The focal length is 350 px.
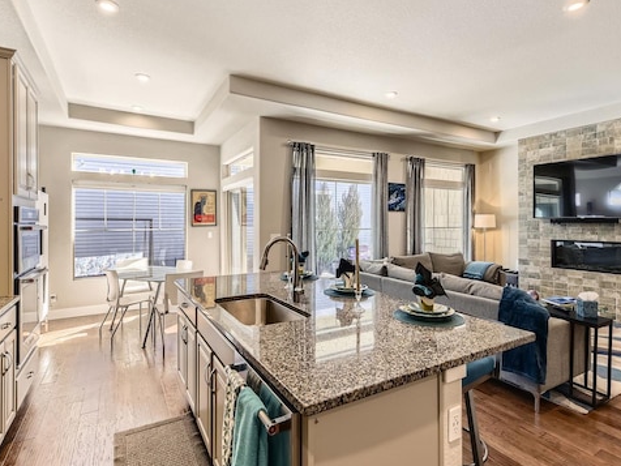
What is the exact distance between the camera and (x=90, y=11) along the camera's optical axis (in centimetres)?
261

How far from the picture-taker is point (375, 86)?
4.18 metres

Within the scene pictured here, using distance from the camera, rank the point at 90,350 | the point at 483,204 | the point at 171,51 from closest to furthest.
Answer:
the point at 171,51 < the point at 90,350 < the point at 483,204

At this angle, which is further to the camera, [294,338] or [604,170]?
[604,170]

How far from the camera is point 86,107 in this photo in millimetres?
4761

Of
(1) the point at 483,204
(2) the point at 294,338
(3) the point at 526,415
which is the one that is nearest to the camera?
(2) the point at 294,338

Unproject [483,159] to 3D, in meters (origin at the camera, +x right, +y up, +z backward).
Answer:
(3.49, 1.50, -7.14)

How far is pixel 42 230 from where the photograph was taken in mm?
3545

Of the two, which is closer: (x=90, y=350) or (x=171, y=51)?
(x=171, y=51)

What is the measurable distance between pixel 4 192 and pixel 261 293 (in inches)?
71.7

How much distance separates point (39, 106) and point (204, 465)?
4369 millimetres

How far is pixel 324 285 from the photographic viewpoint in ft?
8.87

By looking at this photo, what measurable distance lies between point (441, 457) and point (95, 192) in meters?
5.82

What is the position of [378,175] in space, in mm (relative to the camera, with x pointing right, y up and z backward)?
(1097, 939, -5671)

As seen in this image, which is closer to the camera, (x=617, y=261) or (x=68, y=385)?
(x=68, y=385)

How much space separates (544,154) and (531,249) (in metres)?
1.62

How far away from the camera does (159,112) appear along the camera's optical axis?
512cm

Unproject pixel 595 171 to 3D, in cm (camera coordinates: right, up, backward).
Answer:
(417, 91, -520)

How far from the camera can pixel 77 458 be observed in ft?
7.42

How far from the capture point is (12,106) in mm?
2311

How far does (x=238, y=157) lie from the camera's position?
5.49 metres

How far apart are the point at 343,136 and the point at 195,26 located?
2931 millimetres

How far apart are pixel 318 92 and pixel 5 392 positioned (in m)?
3.99
